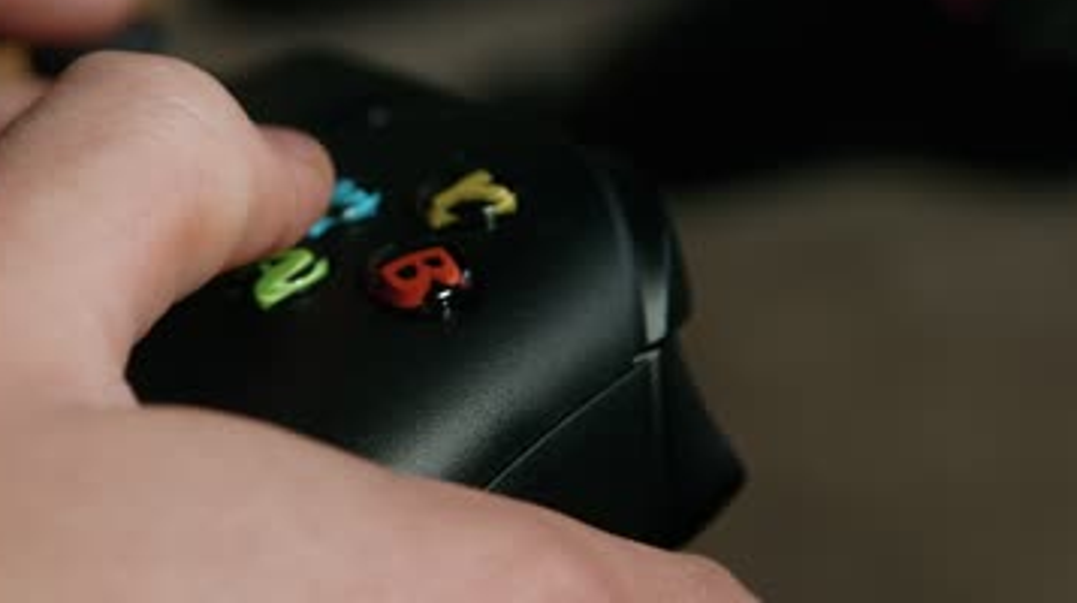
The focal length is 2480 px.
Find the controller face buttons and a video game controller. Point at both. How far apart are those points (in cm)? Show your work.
Controller face buttons: at (420, 278), depth ≈ 28.7 cm
Video game controller: at (460, 312), depth ≈ 28.4 cm
Gap across the image ≈ 0.6 cm
Depth gap = 28.7 - 28.4 = 0.3 cm
Distance = sqrt(gap across the image^2 + depth gap^2) = sqrt(0.6^2 + 0.3^2) = 0.7 cm
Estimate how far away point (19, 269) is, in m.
0.25
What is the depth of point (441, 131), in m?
0.32
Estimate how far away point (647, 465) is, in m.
0.29
